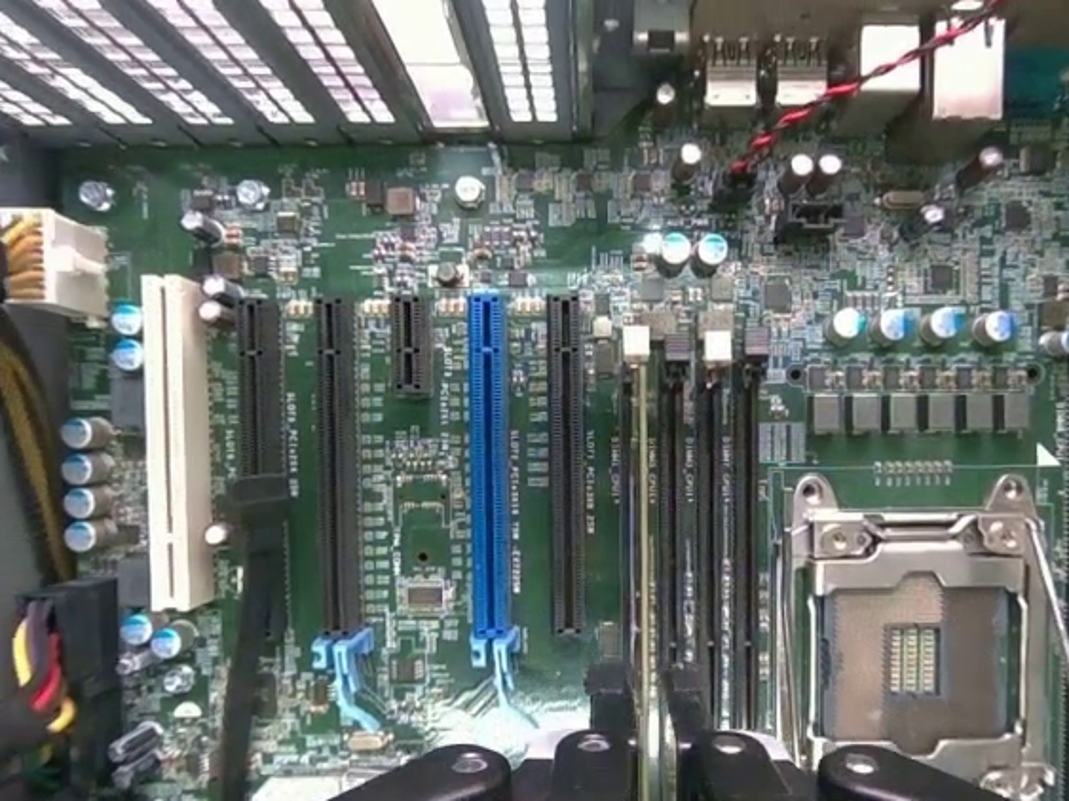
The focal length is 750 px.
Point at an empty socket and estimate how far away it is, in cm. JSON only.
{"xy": [912, 655], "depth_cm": 20.6}
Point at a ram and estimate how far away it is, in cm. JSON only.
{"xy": [644, 570], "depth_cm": 20.3}
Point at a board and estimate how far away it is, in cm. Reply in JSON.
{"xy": [439, 228], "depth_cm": 20.2}
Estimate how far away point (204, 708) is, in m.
0.21
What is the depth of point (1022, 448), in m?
0.21
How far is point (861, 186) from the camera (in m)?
0.20
